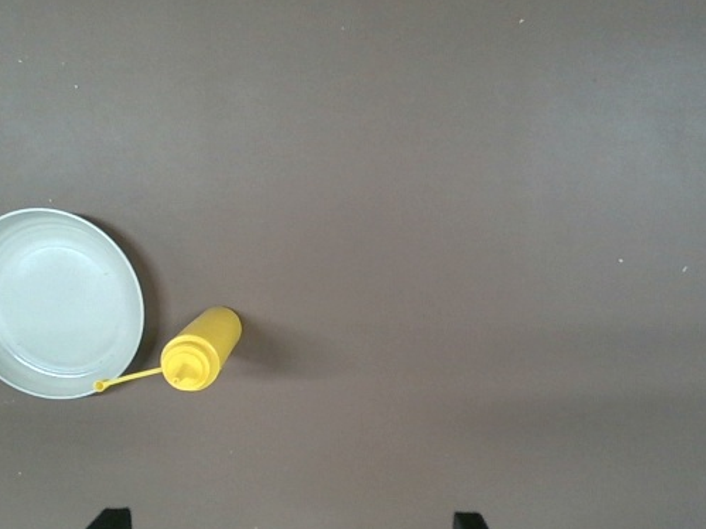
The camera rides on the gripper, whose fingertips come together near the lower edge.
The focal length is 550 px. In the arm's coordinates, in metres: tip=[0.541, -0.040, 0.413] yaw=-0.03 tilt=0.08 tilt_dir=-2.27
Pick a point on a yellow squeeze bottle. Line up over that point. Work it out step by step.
Yellow squeeze bottle: pixel (193, 358)
Spot straight below the gripper: (337, 312)
Error right in the image ≈ -0.109 m
Error up in the image ≈ -0.012 m
Image right, in the arm's axes = (cos(yaw), sin(yaw)) = (cos(-0.03), sin(-0.03)) = (1.000, -0.030)
Image up, in the arm's axes = (-sin(yaw), cos(yaw)) = (0.030, 1.000)
Move = error right × image right + error up × image up = -0.109 × (1.000, -0.030) + (-0.012) × (0.030, 1.000) = (-0.109, -0.009) m
Target = tip + move = (0.541, -0.040) + (-0.109, -0.009) = (0.432, -0.049) m
Distance to move = √((-0.109)² + (-0.009)²) = 0.109 m
Lined up before moving (within 0.02 m)? 0.109 ≥ 0.02, so no
